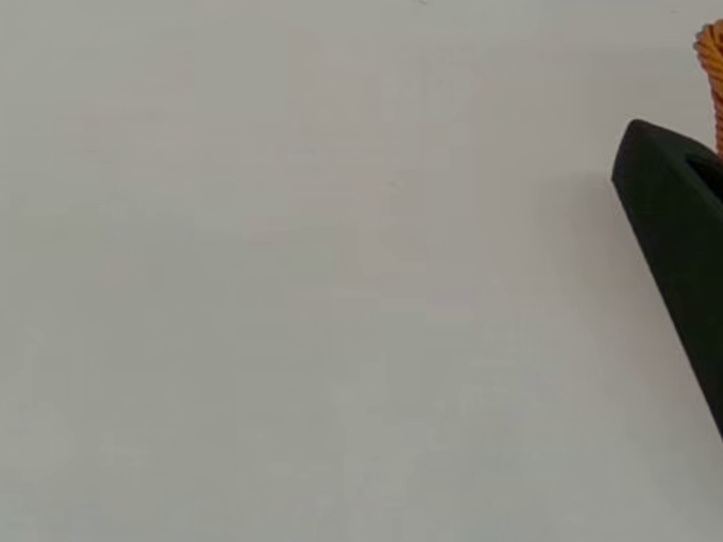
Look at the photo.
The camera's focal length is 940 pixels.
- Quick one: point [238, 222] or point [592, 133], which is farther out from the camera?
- I think point [592, 133].
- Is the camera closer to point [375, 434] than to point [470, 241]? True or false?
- True.
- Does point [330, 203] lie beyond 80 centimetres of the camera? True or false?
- False.
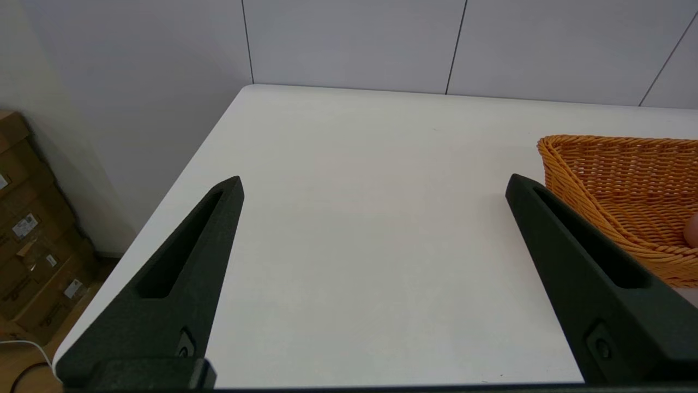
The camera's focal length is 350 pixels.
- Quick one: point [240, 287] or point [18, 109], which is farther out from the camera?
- I think point [18, 109].
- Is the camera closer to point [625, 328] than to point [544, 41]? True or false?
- True.
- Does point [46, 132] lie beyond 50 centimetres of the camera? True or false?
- True.
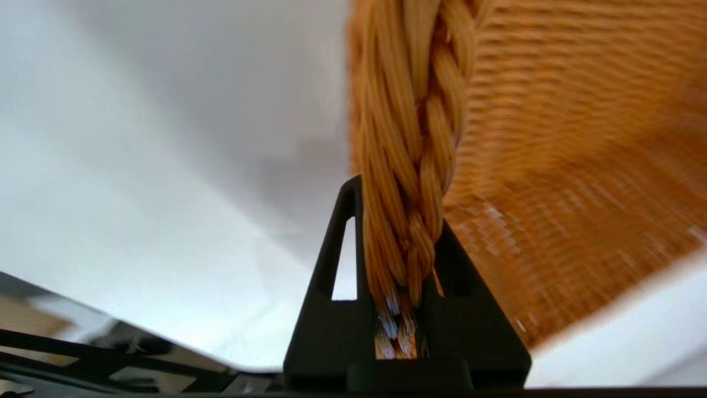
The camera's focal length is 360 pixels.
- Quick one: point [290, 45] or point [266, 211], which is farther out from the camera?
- I think point [266, 211].
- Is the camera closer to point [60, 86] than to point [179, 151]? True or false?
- True.
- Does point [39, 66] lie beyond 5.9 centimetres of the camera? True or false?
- True.
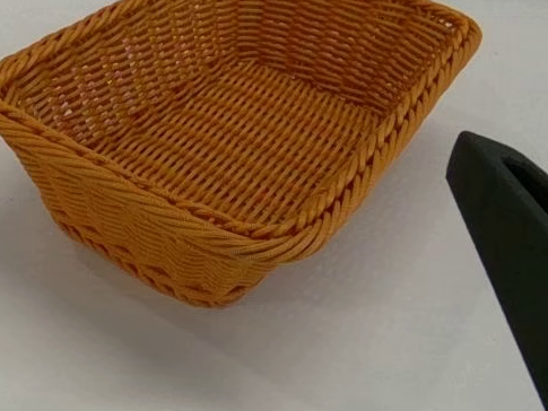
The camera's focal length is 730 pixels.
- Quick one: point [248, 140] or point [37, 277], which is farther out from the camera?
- I think point [248, 140].
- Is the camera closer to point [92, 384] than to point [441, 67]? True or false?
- True.
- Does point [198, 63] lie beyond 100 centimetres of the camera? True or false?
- False.
